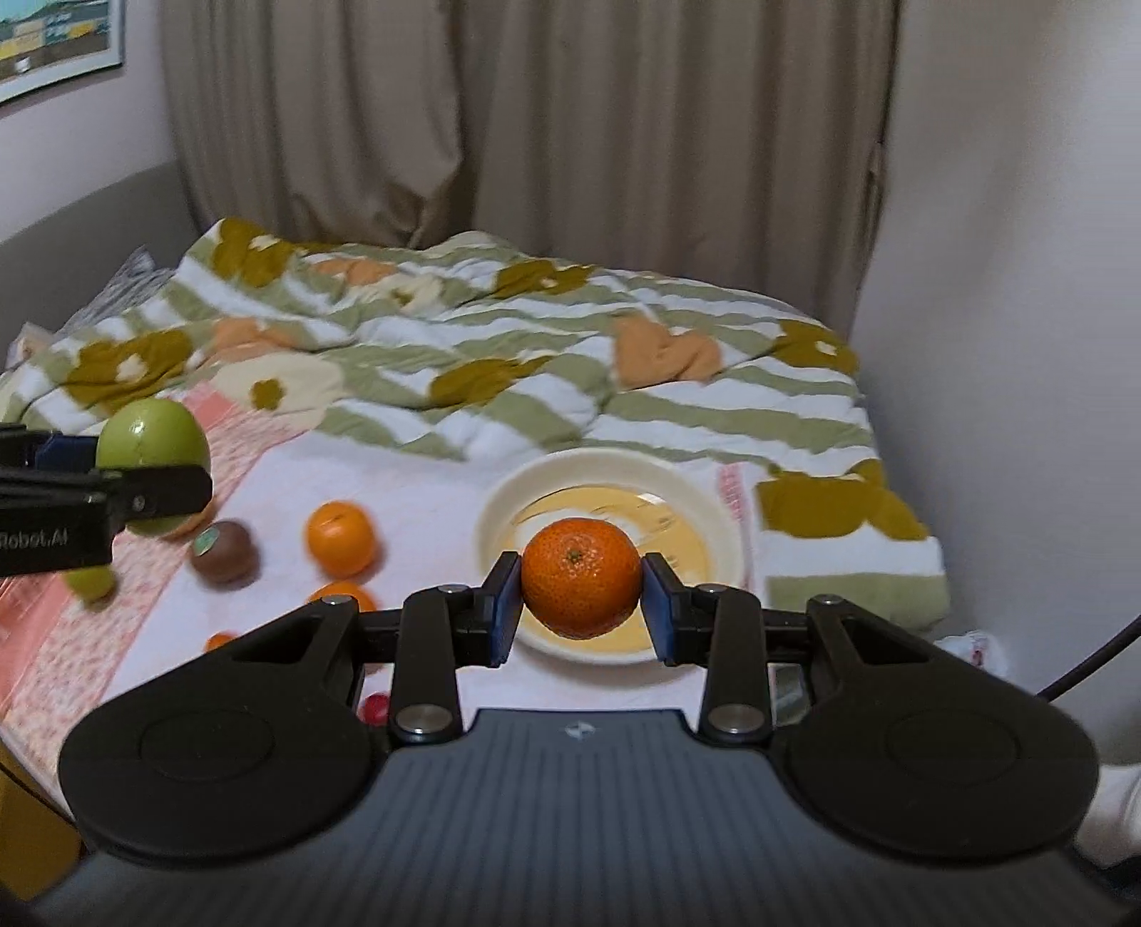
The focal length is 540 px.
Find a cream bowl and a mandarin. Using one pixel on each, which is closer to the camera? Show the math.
Cream bowl: at (695, 505), depth ~ 43.3 cm
Mandarin: at (580, 576), depth ~ 12.9 cm
Depths: 12.9 < 43.3
Closer: mandarin
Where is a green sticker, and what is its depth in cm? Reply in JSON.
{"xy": [206, 541], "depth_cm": 34.0}
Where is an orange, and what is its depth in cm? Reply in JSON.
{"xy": [340, 538], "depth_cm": 36.1}
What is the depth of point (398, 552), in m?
0.40
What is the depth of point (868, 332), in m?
1.21
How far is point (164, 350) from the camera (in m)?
0.90
